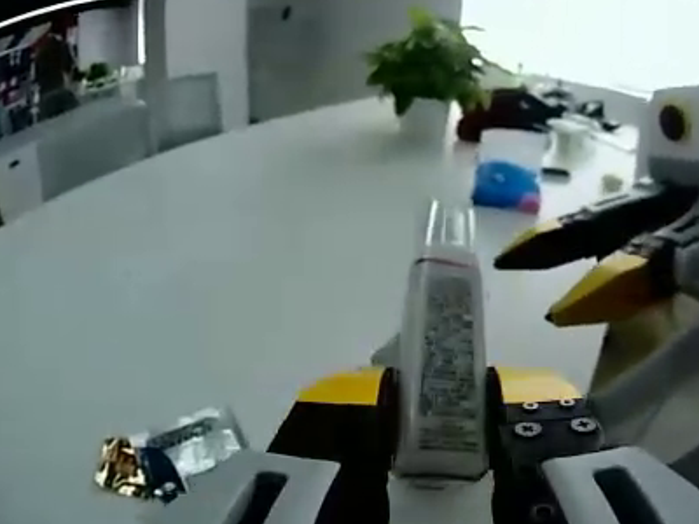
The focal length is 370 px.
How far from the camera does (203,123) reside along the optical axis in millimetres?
1750

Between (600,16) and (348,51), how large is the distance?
1786mm

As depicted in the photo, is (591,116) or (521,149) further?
(591,116)

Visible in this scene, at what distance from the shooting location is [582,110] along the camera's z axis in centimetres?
110.2

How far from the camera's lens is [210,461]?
0.283m

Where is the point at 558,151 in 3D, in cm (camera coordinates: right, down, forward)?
(58.7, -30.7, 89.4)

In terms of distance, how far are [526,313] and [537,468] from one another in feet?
1.303

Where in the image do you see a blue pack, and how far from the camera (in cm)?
(504, 186), 61.4 cm

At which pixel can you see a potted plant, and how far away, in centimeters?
[425,68], 82.3 centimeters

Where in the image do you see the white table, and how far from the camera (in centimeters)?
[180, 287], 48.7 centimeters

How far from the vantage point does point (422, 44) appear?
0.827 m

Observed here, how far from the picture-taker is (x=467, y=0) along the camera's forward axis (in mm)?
1769

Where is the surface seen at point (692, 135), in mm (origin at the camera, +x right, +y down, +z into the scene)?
(184, -64, 127)

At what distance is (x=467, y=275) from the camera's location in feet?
0.438

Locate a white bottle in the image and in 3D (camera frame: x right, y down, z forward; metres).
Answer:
(441, 330), at (0.030, 0.023, 0.120)

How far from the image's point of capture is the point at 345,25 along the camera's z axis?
234.7 cm

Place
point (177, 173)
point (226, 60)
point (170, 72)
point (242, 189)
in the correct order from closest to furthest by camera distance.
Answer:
point (242, 189)
point (177, 173)
point (170, 72)
point (226, 60)

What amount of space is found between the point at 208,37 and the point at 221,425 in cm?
265.5

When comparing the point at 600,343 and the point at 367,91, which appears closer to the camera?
the point at 600,343

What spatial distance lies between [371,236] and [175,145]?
1.578 m

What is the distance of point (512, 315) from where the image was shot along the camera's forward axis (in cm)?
41.1
